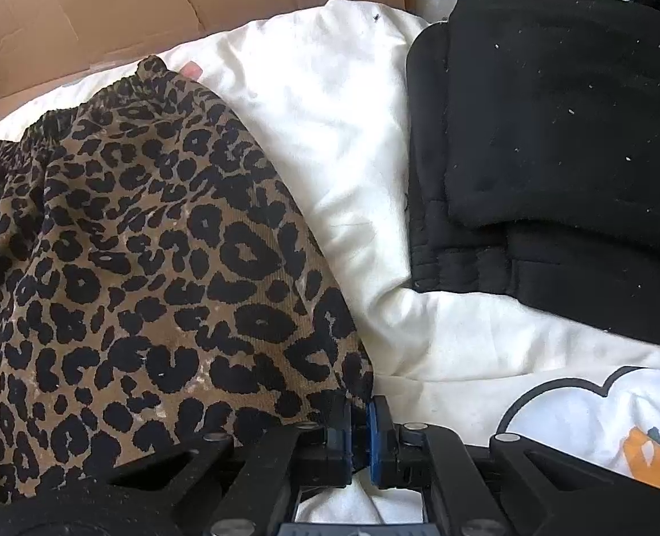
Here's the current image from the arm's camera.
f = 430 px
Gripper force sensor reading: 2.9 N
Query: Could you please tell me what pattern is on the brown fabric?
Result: Black leopard-style spots
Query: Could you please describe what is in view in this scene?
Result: A gripper at the bottom of the view is at the edge of a brown and black animal-print garment with a gathered top. A folded black cloth item lies to the right, and both rest on white fabric that has a partial printed design in the lower right corner. Brown cardboard is visible along the top left.
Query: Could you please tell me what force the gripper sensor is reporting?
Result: The gripper force sensor is reporting 2.9 N.
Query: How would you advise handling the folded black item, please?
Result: Support it from underneath and lift it gently so that its folds stay in place.
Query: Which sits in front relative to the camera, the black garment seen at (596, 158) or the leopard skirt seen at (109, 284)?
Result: black garment
